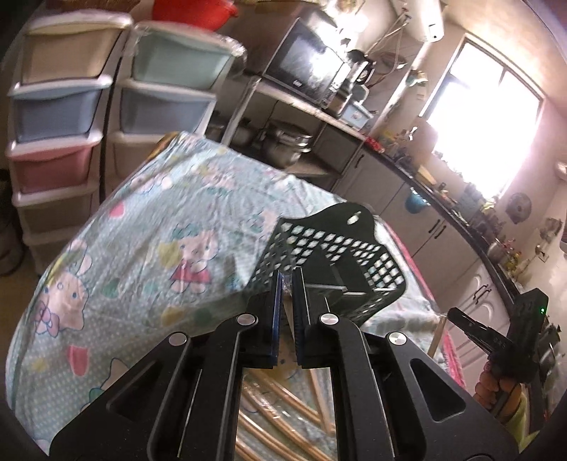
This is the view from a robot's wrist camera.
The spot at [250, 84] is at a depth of 57.7 centimeters.
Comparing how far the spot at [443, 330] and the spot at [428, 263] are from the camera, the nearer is the spot at [443, 330].
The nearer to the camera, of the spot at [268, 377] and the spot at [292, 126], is the spot at [268, 377].
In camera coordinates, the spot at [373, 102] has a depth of 157.5 centimeters.
